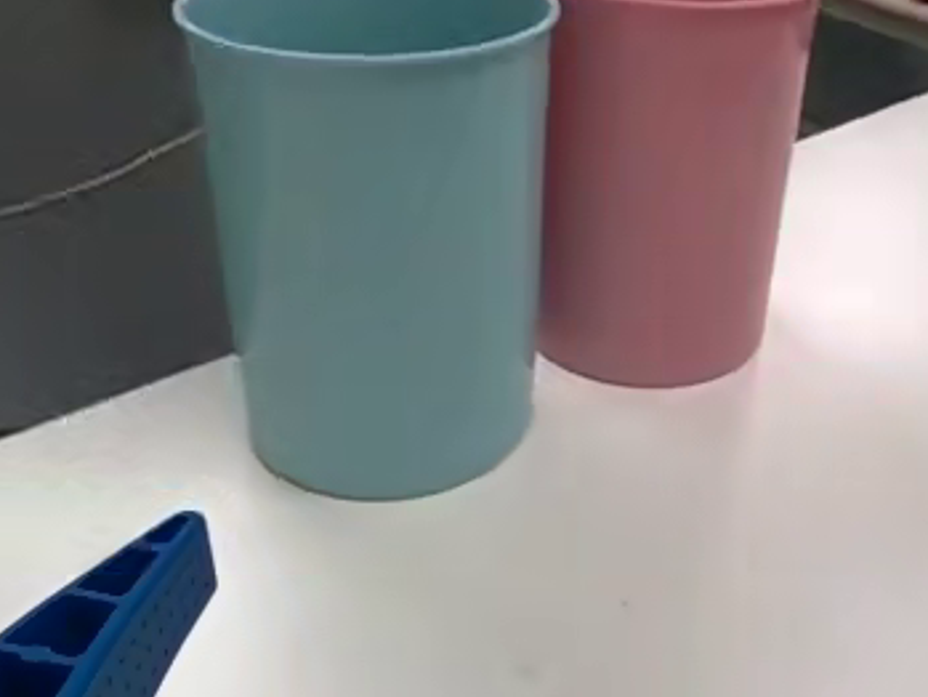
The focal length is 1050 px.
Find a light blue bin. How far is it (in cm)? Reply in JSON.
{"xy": [373, 171], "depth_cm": 41.1}
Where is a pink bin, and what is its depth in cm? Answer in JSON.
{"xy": [674, 102], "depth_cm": 50.4}
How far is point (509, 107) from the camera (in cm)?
43.4
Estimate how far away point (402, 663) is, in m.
0.41
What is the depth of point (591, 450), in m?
0.54
